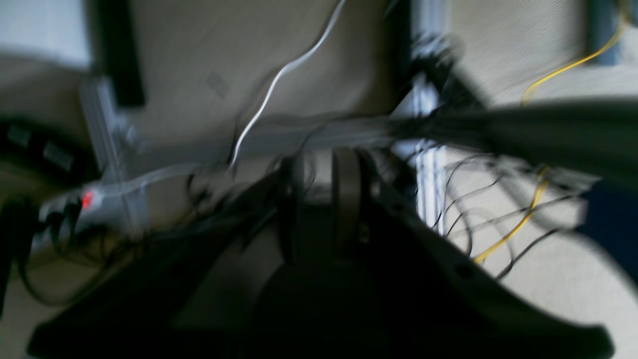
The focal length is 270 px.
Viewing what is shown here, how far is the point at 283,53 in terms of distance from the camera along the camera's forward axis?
46.5 cm
